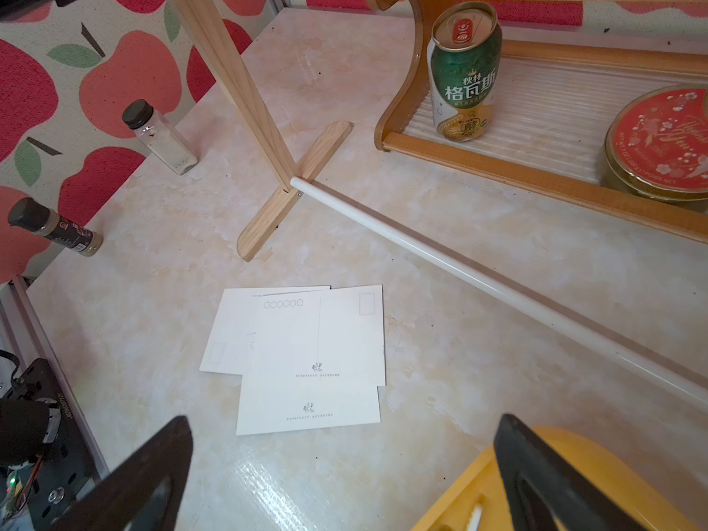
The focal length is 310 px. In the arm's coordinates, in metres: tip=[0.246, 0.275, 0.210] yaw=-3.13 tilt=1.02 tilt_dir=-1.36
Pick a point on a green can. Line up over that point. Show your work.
Green can: pixel (466, 35)
Spot straight below the gripper: (414, 446)
Error right in the image ≈ 0.089 m
Error up in the image ≈ 0.290 m
Image right, in the arm's axes = (cos(yaw), sin(yaw)) = (cos(-3.13), sin(-3.13)) = (-1.000, -0.012)
Image up, in the arm's axes = (-sin(yaw), cos(yaw)) = (0.012, -1.000)
Move = error right × image right + error up × image up = 0.089 × (-1.000, -0.012) + 0.290 × (0.012, -1.000) = (-0.086, -0.291) m
Target = tip + move = (0.246, 0.275) + (-0.086, -0.291) = (0.160, -0.016) m
Length of the move = √((-0.086)² + (-0.291)²) = 0.303 m
Lined up to begin with (within 0.02 m)? 0.303 ≥ 0.02, so no
